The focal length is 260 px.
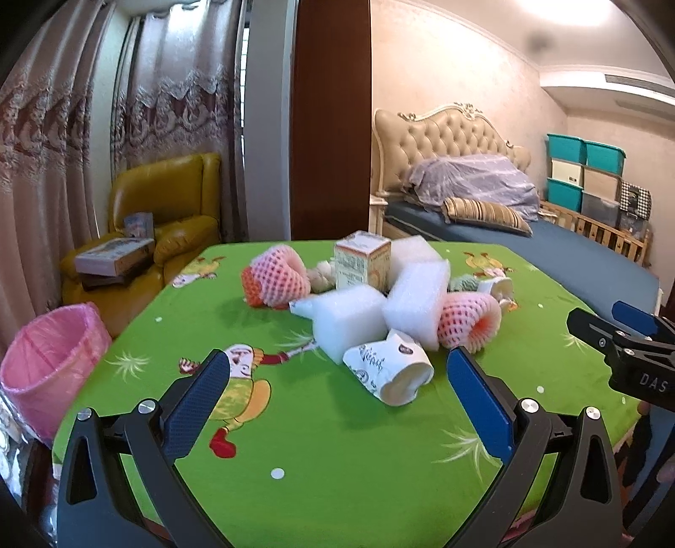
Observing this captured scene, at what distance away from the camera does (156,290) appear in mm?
877

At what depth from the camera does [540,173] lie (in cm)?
244.8

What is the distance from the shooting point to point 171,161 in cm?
127.8

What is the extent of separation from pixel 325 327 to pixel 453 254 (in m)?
0.418

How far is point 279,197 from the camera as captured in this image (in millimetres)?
1594

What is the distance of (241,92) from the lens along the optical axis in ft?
4.317

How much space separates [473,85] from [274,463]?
3.095 m

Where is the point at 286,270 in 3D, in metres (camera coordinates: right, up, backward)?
(-0.070, 0.010, -0.336)

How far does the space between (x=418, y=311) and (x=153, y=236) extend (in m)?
1.501

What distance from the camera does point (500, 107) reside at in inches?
79.76

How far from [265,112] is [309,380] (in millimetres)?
1624

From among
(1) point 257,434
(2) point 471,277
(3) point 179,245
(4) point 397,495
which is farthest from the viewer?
(3) point 179,245

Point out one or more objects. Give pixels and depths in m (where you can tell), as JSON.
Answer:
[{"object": "pink-lined bin", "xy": [46, 362]}, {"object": "crushed paper cup", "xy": [387, 371], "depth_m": 0.201}, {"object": "small carton", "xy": [362, 259], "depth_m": 0.296}, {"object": "yellow armchair", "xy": [168, 219], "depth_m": 1.318}, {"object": "green cloth", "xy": [337, 442], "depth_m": 0.180}]

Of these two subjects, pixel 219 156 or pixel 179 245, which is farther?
pixel 219 156

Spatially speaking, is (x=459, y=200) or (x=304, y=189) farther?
(x=459, y=200)

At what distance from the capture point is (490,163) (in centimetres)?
170.8

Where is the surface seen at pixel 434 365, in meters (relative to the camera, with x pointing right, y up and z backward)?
(0.102, -0.094, -0.257)

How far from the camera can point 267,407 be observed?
210 mm
